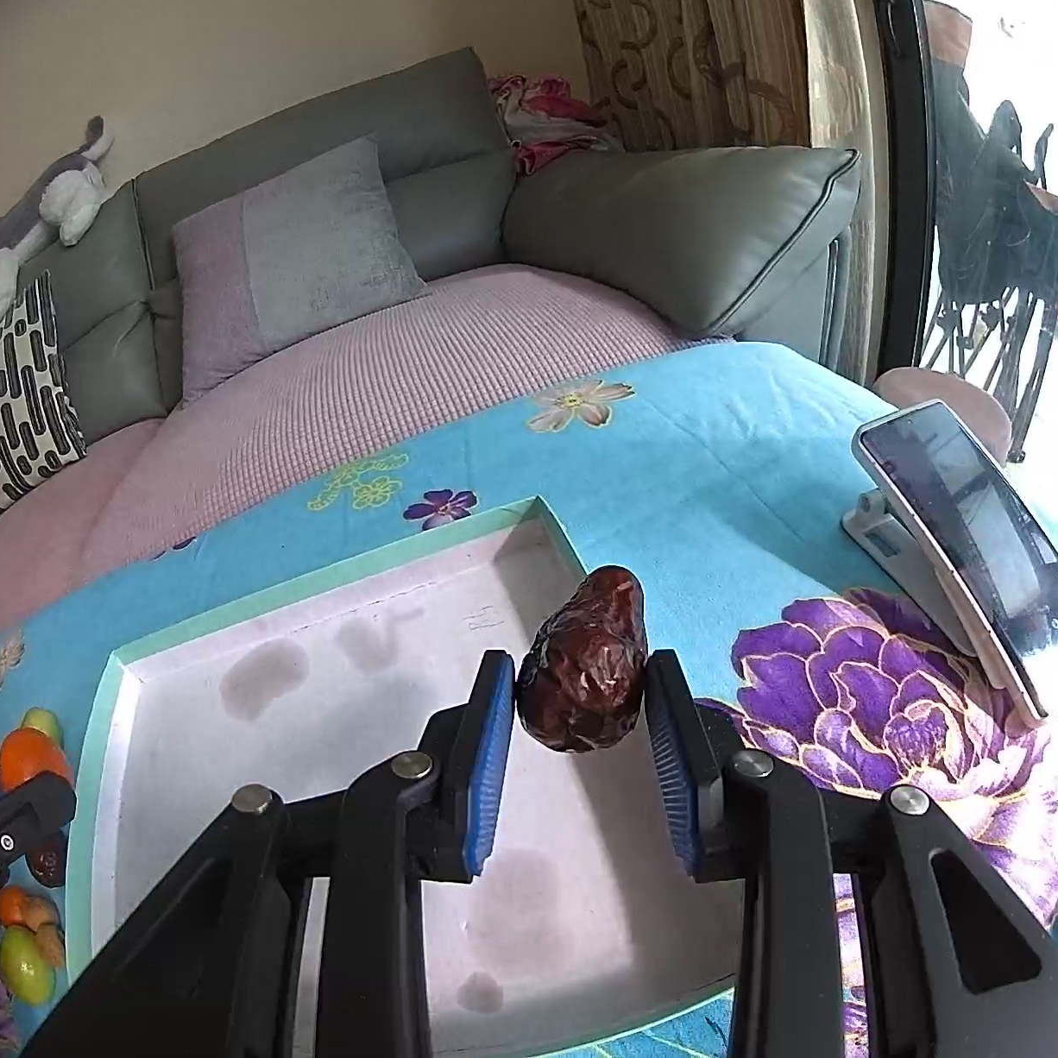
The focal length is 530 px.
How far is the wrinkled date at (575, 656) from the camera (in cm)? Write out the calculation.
Actual size ≈ 2.5 cm
Opposite edges: (530, 651), (643, 665)
Size in the image = √((643 − 530)² + (665 − 651)²) = 114 px
Distance = focal length × actual size / size in the image = 530 × 2.5 / 114 = 11.6 cm
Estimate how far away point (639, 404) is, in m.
0.375
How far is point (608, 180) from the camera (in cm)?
61.8
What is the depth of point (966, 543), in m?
0.184
